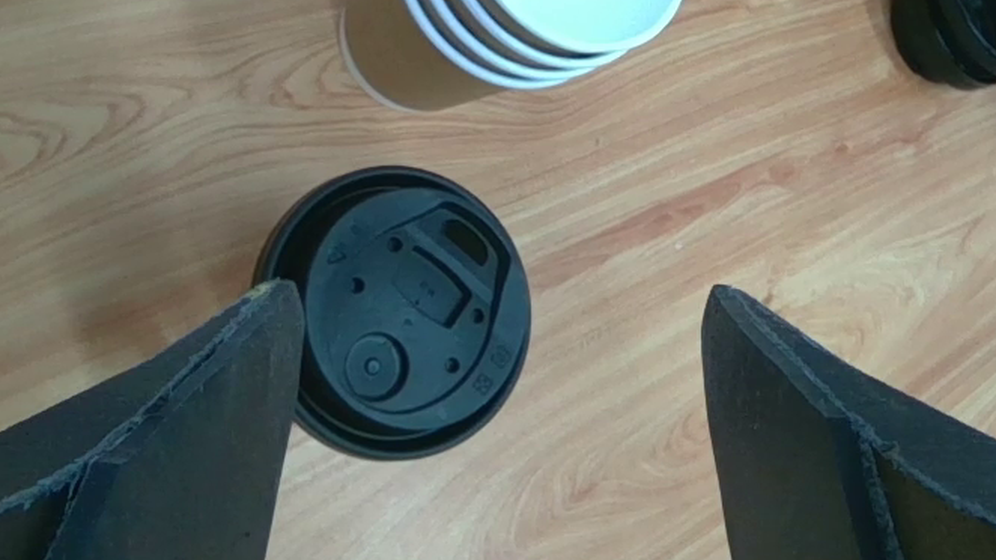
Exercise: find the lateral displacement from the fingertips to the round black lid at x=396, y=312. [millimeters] left by 32
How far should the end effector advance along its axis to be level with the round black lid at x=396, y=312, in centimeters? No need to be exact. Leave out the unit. 7
